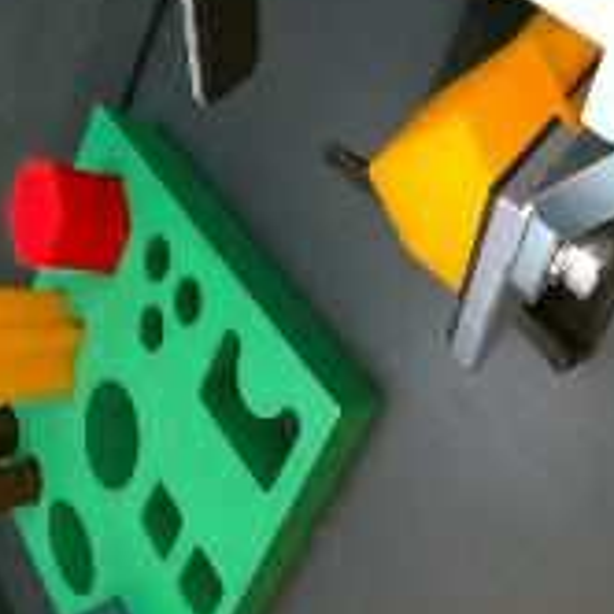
1. How far off is the point at x=549, y=593 from whoever took this picture?
~278 mm
2. How far off is the point at x=464, y=157 from whoever took this picture?
~190 mm
3. How far off is the point at x=493, y=9 from whoever took this picture?
~280 mm
4. How far off is the point at x=275, y=397 from whoever took this picture?
~302 mm
5. How far off is the point at x=260, y=382 from whoever took this picture?
~307 mm
